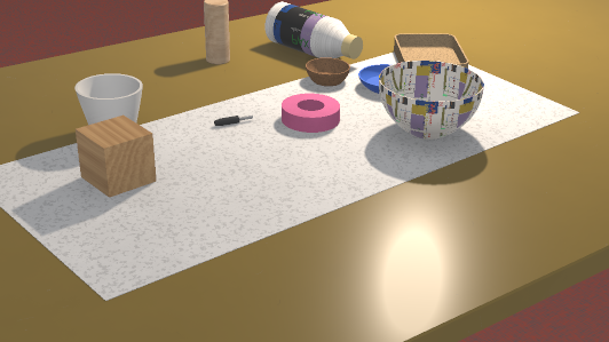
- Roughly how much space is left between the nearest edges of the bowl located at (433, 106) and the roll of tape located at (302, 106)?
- ~51 mm
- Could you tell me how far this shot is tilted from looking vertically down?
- ~62°
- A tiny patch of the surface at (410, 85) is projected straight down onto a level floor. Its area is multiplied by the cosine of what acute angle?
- ~67°
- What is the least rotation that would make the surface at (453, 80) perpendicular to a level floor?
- ~13°
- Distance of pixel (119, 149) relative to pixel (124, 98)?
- ~111 mm
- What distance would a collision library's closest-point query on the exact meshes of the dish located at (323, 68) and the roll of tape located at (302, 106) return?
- ~60 mm
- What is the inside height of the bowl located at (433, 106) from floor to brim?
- ~59 mm
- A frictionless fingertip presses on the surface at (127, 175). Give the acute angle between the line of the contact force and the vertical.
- ~90°
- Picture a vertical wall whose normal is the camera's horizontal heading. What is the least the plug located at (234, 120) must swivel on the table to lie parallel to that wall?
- ~24°
